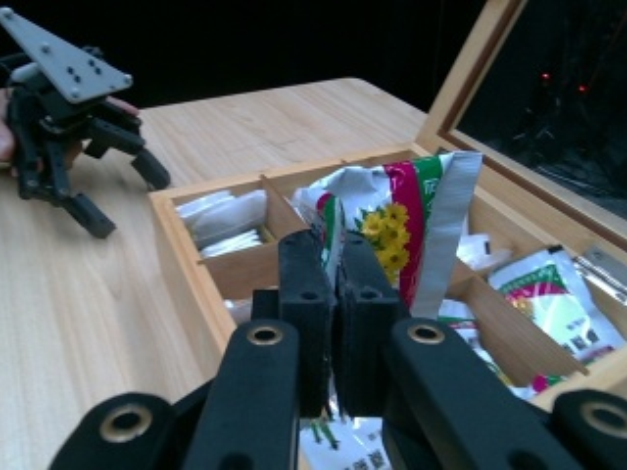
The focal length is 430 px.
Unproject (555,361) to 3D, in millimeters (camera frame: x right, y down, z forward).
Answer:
(118, 62, 216)

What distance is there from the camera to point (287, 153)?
0.492m

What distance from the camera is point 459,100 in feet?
1.152

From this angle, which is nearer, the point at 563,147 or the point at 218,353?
the point at 218,353

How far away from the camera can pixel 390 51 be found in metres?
1.550

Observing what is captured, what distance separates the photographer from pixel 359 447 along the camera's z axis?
0.185m

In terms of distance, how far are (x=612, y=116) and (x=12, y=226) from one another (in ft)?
1.494

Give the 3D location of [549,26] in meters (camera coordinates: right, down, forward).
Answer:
(0.164, -0.146, 0.307)

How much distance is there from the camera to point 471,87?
347mm

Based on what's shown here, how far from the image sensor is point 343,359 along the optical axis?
0.079m

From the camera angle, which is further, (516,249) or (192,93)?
(192,93)

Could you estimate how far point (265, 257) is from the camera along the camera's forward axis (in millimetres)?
254

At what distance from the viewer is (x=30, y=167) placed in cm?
30.6

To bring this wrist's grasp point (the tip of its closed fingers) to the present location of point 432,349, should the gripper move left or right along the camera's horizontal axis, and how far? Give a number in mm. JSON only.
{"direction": "right", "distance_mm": 17}

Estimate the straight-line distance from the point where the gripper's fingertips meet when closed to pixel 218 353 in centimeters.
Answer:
10.6

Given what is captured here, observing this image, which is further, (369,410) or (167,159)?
(167,159)

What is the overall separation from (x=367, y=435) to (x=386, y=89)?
63.11 inches

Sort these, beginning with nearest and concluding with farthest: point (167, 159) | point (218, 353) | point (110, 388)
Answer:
point (218, 353) < point (110, 388) < point (167, 159)

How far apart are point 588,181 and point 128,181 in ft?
1.272

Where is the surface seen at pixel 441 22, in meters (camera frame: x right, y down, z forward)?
(0.432, -0.720, 1.465)

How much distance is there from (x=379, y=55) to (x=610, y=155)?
1423 mm

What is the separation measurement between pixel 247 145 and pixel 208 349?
315mm

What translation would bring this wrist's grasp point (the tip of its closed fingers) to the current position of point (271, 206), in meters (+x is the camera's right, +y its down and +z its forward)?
(-0.031, -0.027, 0.187)

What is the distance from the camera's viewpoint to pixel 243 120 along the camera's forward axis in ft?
1.798

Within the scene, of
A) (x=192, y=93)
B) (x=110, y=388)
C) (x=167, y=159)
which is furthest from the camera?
(x=192, y=93)

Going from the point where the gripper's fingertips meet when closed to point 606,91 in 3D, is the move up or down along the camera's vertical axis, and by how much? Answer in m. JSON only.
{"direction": "up", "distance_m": 0.098}

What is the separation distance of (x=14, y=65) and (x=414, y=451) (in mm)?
392
